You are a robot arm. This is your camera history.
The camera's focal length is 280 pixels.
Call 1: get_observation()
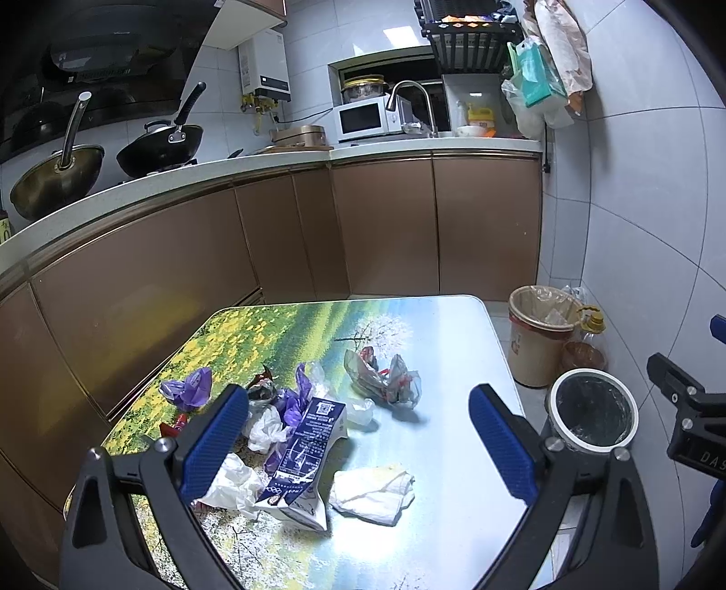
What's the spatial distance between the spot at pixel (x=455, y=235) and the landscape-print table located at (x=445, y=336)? 80.8 cm
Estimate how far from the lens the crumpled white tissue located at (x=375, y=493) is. 20.4 cm
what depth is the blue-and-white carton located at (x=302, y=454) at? 21.9 cm
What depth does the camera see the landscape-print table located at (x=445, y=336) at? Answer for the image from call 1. 41.0 cm
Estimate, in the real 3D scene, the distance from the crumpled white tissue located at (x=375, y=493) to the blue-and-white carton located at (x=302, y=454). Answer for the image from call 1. 7.3 cm
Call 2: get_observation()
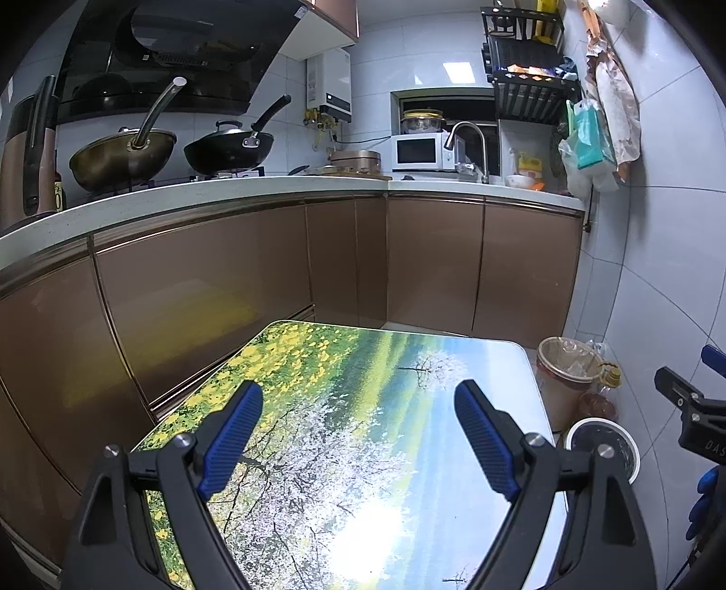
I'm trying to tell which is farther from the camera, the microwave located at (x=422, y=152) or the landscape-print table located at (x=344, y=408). the microwave
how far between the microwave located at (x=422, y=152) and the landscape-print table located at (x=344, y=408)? 162.6 cm
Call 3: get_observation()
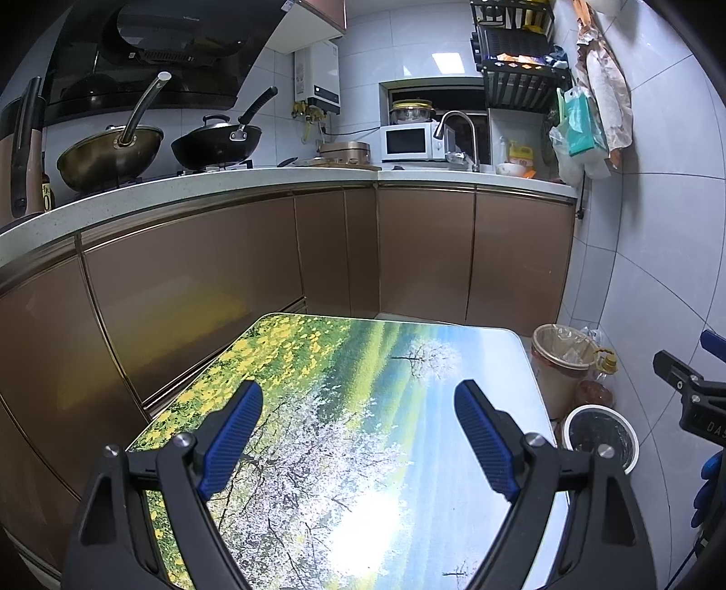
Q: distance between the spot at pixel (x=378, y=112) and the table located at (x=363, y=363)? 171.5 cm
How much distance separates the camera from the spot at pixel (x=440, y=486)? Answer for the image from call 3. 25.1 cm
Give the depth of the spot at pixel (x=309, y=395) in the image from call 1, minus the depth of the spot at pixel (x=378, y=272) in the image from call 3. -107.5 cm
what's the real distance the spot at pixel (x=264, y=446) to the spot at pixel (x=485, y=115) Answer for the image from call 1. 165.8 cm
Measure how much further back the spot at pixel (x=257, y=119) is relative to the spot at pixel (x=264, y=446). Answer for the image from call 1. 109.6 cm
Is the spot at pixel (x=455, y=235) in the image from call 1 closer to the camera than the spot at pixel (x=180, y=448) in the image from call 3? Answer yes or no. no
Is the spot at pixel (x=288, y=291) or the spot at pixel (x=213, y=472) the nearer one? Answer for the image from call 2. the spot at pixel (x=213, y=472)
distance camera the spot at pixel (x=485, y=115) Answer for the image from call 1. 113.1 cm
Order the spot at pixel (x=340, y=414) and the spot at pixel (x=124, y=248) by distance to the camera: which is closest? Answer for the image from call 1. the spot at pixel (x=340, y=414)
